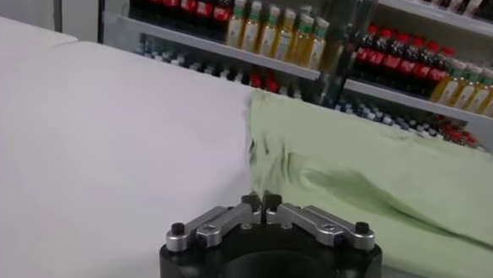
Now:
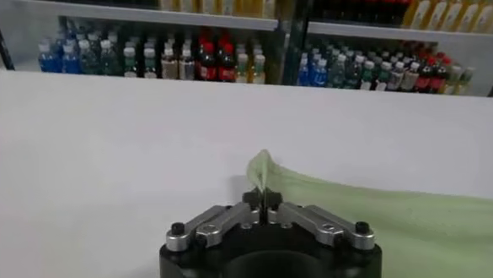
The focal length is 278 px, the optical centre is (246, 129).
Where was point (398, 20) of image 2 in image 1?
[427, 94]
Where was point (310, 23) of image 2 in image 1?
[347, 80]
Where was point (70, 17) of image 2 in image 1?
[151, 37]
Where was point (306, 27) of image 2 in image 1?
[343, 83]
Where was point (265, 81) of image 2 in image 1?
hidden
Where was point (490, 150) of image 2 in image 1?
[474, 182]
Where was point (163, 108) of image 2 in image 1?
[237, 98]
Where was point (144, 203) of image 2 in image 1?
[226, 140]
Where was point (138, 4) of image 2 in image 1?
[209, 37]
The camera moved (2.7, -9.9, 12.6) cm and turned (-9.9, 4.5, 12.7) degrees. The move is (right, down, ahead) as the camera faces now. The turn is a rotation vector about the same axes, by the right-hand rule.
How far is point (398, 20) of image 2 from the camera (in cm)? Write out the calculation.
In image 1: (427, 94)
Lens distortion: small
Without the rotation = (427, 94) rotated by (9.9, -4.5, -12.7) degrees = (388, 9)
Disparity in y = 9 - 20 = -11 px
Pixels from centre = 9 - 129 = -120 px
Depth = (focal length * move down - pixels from centre * move ahead) / disparity = (278 * (-9.9) - (-120) * 12.6) / (-11) = (-2752.2 - (-1512)) / (-11) = -1240.2 / (-11) = 112.7 cm
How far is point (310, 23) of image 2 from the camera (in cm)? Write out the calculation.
In image 1: (347, 80)
Lens distortion: small
Without the rotation = (347, 80) rotated by (9.9, -4.5, -12.7) degrees = (309, 11)
Disparity in y = 11 - 23 = -12 px
Pixels from centre = 11 - 129 = -118 px
Depth = (focal length * move down - pixels from centre * move ahead) / disparity = (278 * (-9.9) - (-118) * 12.6) / (-12) = (-2752.2 - (-1486.8)) / (-12) = -1265.4 / (-12) = 105.5 cm
